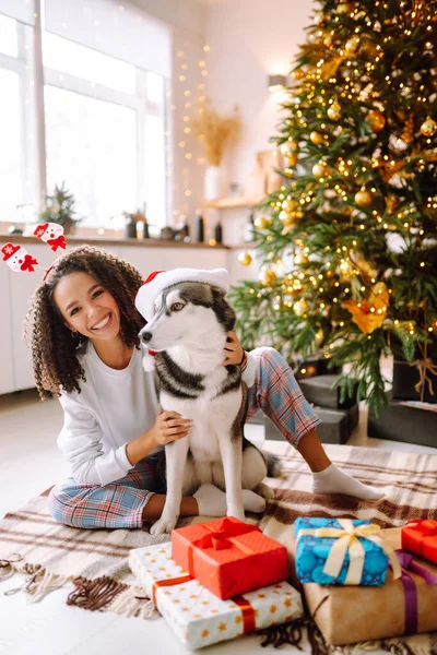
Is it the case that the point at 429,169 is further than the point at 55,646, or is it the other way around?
the point at 429,169

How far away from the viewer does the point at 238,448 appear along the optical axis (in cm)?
147

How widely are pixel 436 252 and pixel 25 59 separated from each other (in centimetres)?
305

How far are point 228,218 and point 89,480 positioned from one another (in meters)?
4.12

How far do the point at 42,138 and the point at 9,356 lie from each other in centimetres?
168

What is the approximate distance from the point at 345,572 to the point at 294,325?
1.68 m

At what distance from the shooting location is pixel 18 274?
3.08 m

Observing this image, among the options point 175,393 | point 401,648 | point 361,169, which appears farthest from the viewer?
point 361,169

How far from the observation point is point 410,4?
2.45 meters

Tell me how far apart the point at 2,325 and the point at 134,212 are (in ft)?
6.38

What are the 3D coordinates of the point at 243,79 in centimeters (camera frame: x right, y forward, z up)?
(23, 515, 228)

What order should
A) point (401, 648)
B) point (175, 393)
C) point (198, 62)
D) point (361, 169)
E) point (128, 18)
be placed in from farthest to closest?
point (198, 62), point (128, 18), point (361, 169), point (175, 393), point (401, 648)

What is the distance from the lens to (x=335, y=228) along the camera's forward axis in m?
2.46

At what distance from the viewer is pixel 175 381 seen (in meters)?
1.43

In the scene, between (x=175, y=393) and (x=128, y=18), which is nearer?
(x=175, y=393)

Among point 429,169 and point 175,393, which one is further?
point 429,169

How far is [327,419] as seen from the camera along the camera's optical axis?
2408 mm

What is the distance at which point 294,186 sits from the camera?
265 cm

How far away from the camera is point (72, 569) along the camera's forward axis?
137 cm

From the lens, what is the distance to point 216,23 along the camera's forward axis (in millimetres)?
5281

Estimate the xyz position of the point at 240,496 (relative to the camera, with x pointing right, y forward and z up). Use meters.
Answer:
(0.06, 1.49, -0.45)

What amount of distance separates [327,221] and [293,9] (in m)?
3.14

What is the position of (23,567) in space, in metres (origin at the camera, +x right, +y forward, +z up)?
(-0.48, 1.38, -0.59)
